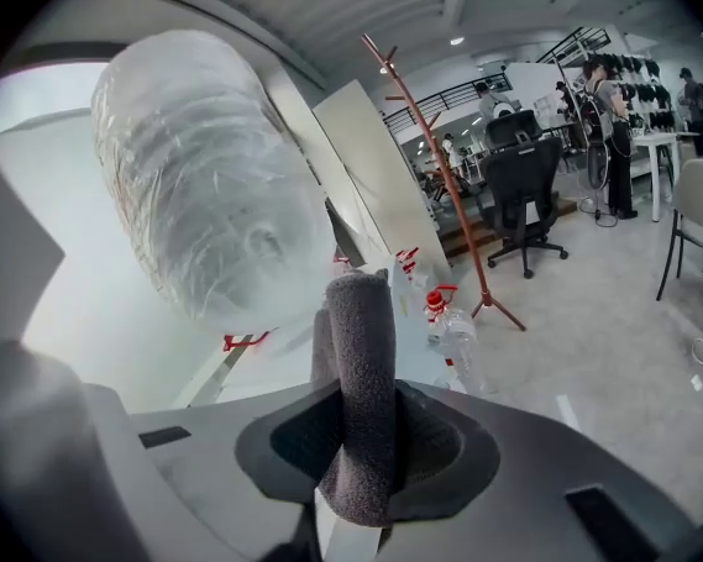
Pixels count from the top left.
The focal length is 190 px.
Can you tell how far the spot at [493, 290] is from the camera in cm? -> Roughly 118.8 centimeters from the viewpoint.
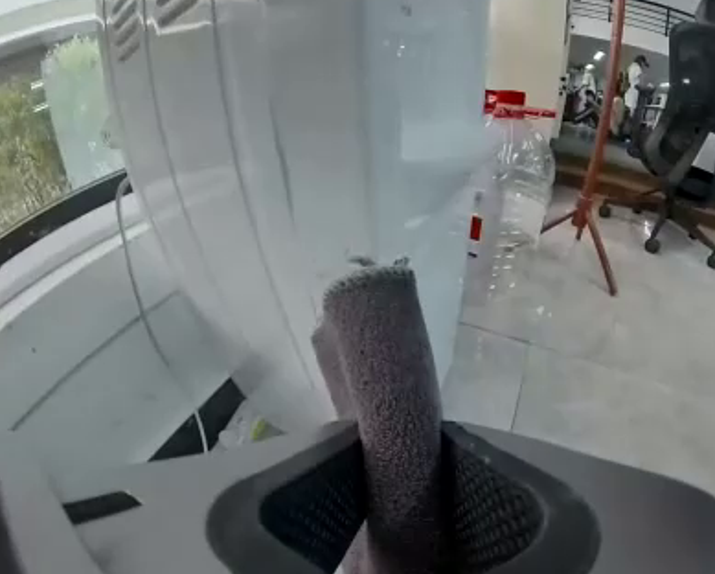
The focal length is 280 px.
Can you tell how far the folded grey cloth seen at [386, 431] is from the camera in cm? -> Roughly 8.8 centimeters from the viewpoint.
